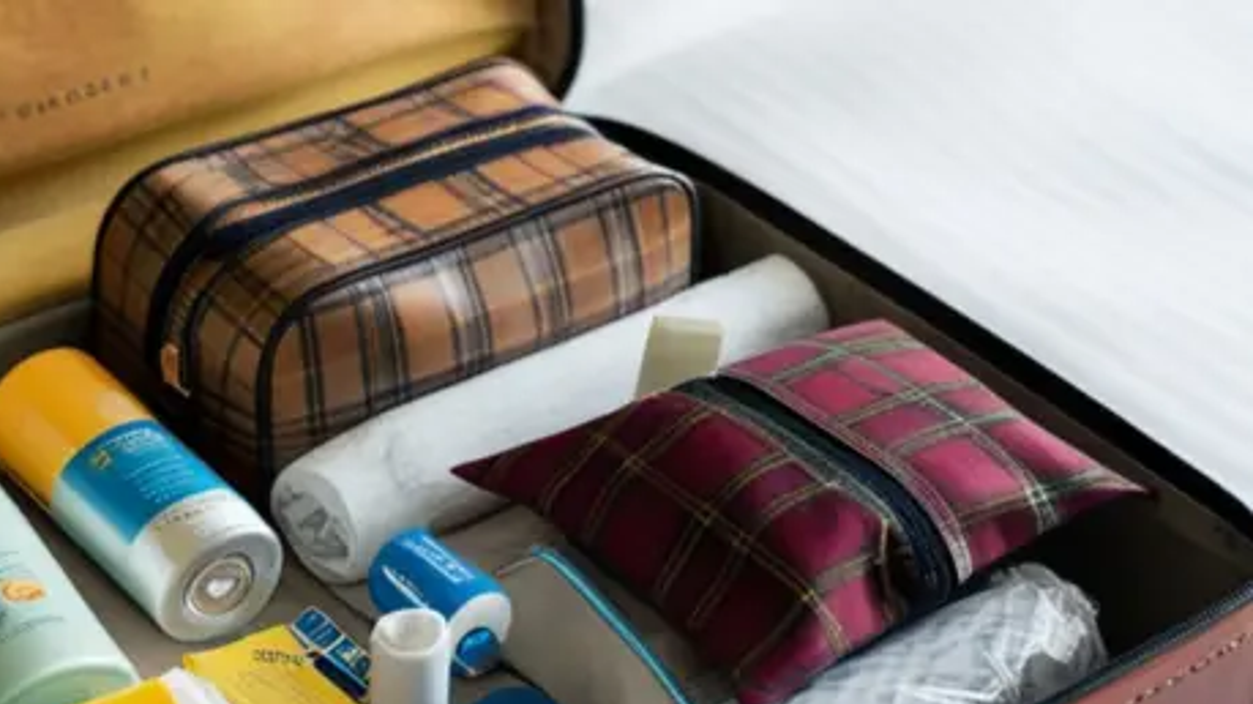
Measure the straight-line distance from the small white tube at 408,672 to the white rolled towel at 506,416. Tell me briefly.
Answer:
The distance is about 0.16 m.
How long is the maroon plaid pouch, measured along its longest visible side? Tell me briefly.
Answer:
Around 0.24 m long.
